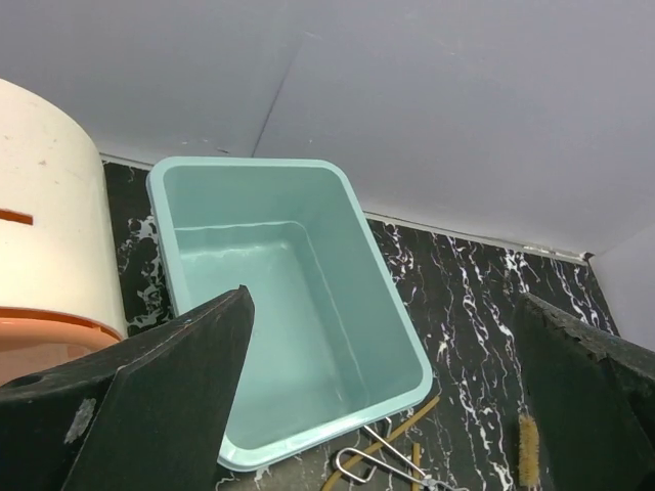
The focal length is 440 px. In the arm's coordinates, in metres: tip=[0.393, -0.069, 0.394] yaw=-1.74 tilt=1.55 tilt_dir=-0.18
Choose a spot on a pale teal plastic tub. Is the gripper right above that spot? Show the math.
Pale teal plastic tub: pixel (259, 217)
Spot straight below the gripper: (186, 489)
Error right in the picture ≈ -0.002 m
Error up in the picture ≈ 0.292 m
Picture right, in the arm's axes = (cos(yaw), sin(yaw)) = (cos(-1.74), sin(-1.74)) = (-0.168, -0.986)
Picture up, in the arm's axes = (-sin(yaw), cos(yaw)) = (0.986, -0.168)
Move = error right · picture right + error up · picture up = -0.002 · (-0.168, -0.986) + 0.292 · (0.986, -0.168) = (0.288, -0.047) m
Target = tip + move = (0.393, -0.069) + (0.288, -0.047) = (0.681, -0.116) m
Distance to move = √(0.288² + (-0.047)²) = 0.292 m
Lined up (within 0.02 m)? 0.292 ≥ 0.02, so no
